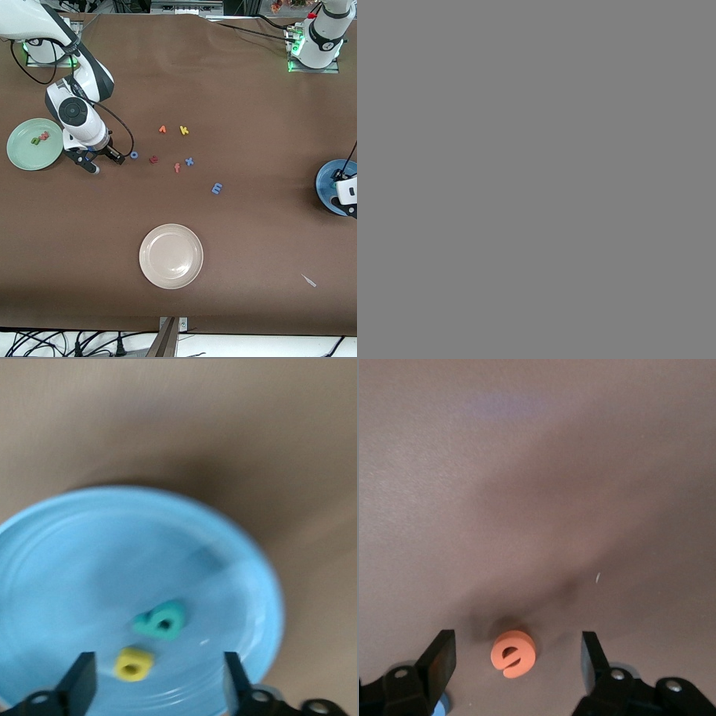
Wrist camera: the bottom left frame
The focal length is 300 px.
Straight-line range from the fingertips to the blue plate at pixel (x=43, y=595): 8.5 centimetres.
